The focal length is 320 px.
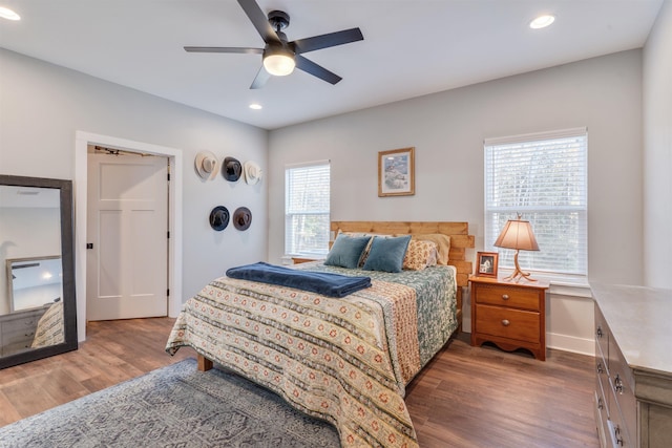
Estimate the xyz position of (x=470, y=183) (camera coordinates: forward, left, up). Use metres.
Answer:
(3.49, -1.48, 0.45)

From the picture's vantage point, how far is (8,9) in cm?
227

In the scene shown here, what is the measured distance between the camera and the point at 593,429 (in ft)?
6.09

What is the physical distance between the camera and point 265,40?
2133 millimetres

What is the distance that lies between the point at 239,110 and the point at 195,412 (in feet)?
11.8

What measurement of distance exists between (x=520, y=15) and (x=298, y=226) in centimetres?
363

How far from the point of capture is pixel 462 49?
2.76m

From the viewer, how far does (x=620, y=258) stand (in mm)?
2789

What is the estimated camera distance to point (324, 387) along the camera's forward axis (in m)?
1.78

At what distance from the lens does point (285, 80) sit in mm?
3346

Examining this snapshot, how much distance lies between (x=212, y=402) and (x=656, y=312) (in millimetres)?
2403

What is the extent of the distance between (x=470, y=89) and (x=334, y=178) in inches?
79.4

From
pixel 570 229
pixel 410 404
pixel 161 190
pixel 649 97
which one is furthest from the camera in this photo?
pixel 161 190

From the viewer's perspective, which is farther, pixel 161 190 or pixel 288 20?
pixel 161 190

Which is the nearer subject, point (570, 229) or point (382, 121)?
point (570, 229)

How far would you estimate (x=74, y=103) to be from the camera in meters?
3.17

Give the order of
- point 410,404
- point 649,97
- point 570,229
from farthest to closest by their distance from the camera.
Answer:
point 570,229 > point 649,97 > point 410,404

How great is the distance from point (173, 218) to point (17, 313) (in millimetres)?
1684

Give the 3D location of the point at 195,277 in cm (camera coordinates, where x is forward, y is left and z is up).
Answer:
(427, 188, -72)

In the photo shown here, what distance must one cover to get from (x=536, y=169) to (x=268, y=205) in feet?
12.3

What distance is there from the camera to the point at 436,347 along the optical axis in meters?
2.72

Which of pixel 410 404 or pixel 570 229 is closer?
pixel 410 404

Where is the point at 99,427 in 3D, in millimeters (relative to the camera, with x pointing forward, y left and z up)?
(1868, 1393, -1198)
